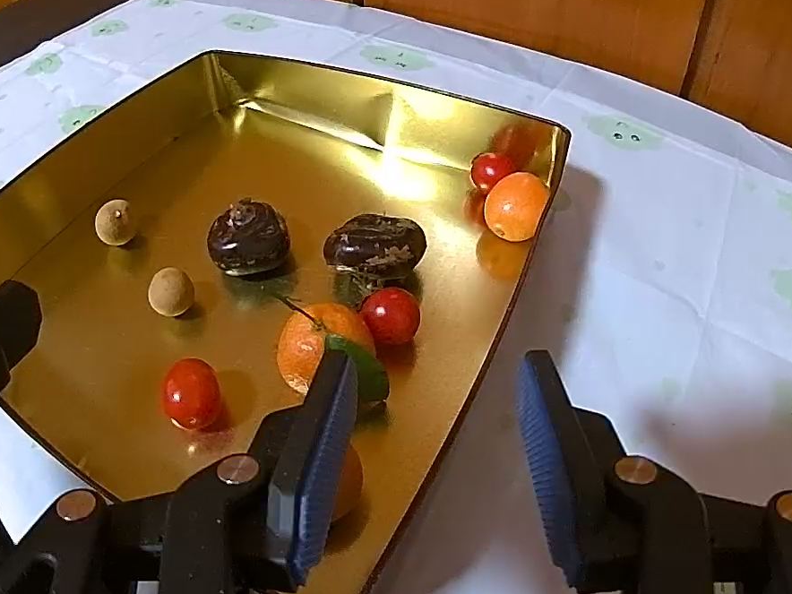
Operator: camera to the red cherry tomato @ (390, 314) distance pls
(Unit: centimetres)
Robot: It's about 23.9 cm away.
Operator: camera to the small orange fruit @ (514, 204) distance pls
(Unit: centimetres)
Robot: It's about 29.3 cm away.
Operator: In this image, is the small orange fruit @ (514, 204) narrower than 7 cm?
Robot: yes
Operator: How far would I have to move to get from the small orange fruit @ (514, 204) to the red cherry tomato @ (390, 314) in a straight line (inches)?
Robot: Roughly 3.8 in in a straight line.
